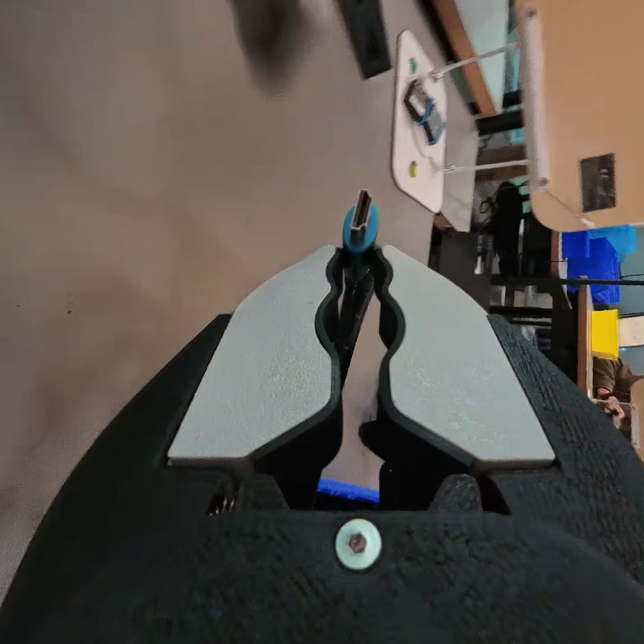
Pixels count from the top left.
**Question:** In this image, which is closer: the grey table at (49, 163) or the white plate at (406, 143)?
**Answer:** the grey table

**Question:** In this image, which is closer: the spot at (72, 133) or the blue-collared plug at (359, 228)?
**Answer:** the blue-collared plug at (359, 228)

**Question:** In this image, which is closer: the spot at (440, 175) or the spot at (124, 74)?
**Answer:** the spot at (124, 74)

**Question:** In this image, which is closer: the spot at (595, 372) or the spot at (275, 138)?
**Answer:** the spot at (275, 138)

